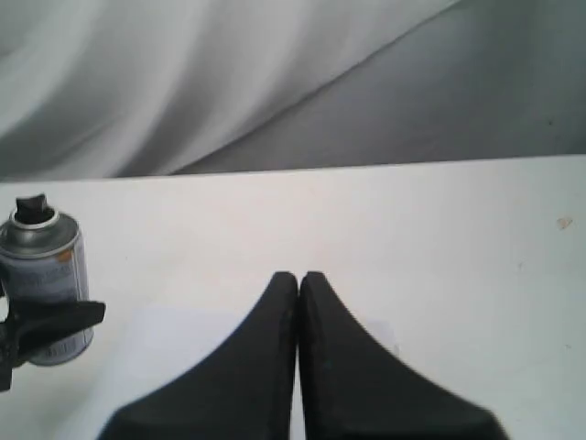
Prompt: How far from the camera would you say the can near 41,242 is? A rough figure will do.
Response: About 33 centimeters.

Prompt: The can near 41,242, left or right of the fingertips, and how much? A rough figure will do.
Response: Left: 18 centimeters.

